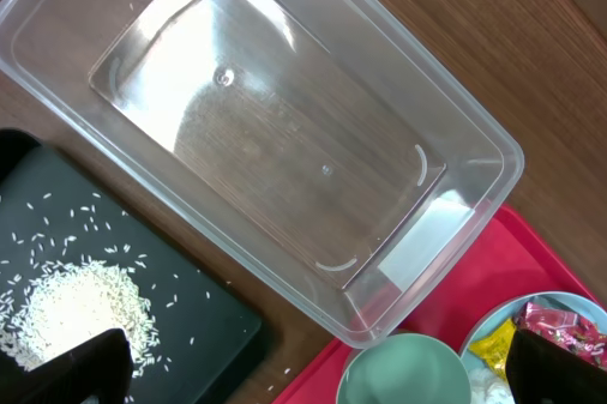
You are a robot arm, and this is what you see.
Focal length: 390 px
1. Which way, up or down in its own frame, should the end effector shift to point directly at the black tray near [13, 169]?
It's down in the gripper's frame.
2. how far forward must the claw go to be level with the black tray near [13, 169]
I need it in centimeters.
Around 23.5 centimeters forward.
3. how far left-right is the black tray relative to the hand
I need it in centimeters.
26.0 centimeters left, more or less.
